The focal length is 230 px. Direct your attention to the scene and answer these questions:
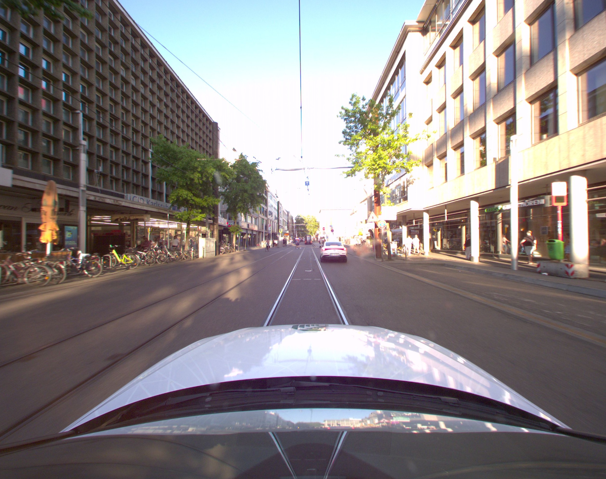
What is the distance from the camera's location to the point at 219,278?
942 cm

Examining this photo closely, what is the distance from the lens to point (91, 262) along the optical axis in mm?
8954

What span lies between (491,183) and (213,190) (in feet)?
68.8

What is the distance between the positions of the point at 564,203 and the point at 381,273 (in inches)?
287

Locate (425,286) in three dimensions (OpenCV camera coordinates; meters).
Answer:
(3.91, 1.57, 7.48)

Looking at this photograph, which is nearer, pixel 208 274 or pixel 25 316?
pixel 25 316

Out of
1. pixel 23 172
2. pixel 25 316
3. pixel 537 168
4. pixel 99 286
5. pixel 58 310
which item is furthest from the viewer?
pixel 23 172

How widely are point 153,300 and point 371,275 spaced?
777 cm

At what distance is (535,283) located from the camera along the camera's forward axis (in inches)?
298

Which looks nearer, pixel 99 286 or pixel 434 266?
pixel 99 286

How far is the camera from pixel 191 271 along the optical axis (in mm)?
11405

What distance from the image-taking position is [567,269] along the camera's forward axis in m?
7.94

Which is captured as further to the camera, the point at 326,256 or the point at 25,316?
the point at 326,256

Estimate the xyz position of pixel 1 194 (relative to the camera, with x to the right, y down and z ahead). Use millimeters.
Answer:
(-12798, -1828, 9494)

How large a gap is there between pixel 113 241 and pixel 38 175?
752cm

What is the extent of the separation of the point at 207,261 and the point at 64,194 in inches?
321

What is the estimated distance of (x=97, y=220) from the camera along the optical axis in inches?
573

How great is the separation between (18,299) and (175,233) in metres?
19.0

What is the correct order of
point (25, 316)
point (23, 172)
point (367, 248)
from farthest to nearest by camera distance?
point (367, 248), point (23, 172), point (25, 316)

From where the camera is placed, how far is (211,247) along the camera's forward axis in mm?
19593

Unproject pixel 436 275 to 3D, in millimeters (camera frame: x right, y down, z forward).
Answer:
(5496, 1584, 9664)

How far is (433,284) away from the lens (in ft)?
26.0

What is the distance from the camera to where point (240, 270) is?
1214 centimetres
